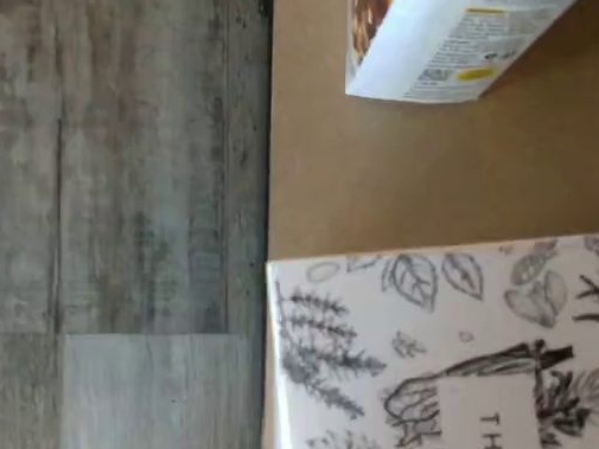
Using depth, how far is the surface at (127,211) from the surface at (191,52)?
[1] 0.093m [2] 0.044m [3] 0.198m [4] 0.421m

1

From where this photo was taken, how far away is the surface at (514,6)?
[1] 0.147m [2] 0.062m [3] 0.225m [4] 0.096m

3

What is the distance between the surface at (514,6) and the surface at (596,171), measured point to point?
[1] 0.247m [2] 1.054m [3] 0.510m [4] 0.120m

4

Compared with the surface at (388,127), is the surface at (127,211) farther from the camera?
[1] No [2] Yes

2

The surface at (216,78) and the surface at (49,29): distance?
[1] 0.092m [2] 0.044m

1

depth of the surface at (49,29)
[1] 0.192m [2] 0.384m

2

